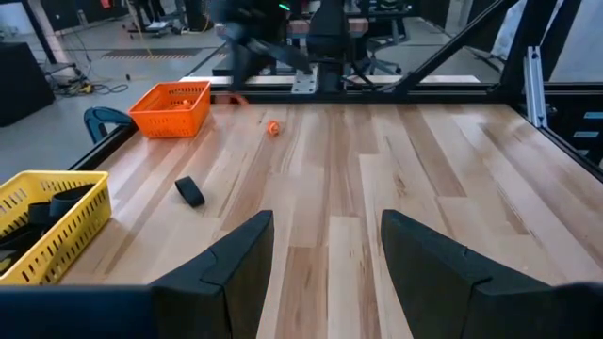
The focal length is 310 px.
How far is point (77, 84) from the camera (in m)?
3.400
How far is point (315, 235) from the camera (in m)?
0.342
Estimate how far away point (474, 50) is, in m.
3.564
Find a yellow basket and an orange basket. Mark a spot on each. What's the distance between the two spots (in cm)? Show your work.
Yellow basket: at (40, 267), depth ≈ 27.7 cm
Orange basket: at (168, 114), depth ≈ 50.7 cm
Difference across the image ≈ 18.5 cm
Depth difference = 50.7 - 27.7 = 23.0 cm
Straight-line distance = √(difference across the image² + depth difference²) = √(18.5² + 23.0²) = 29.5 cm
